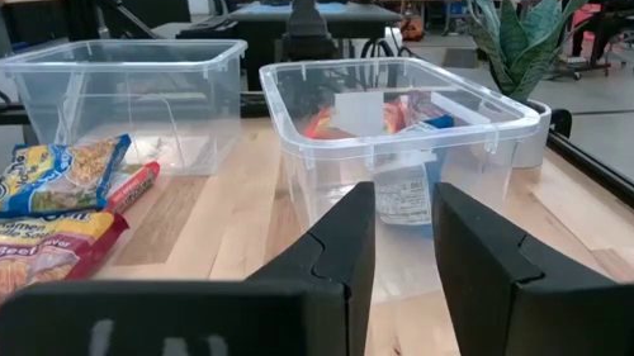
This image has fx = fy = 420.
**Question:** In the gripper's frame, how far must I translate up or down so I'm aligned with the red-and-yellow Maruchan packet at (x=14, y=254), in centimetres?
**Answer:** 13.1 centimetres down

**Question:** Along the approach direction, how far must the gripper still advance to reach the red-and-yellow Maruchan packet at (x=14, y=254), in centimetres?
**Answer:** Around 15.1 centimetres

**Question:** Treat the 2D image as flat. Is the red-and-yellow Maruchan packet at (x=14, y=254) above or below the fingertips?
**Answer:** Below

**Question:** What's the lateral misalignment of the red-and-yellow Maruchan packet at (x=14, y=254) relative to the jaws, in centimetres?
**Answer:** 26.5 centimetres left

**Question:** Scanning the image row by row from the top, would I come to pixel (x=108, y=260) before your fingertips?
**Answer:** No

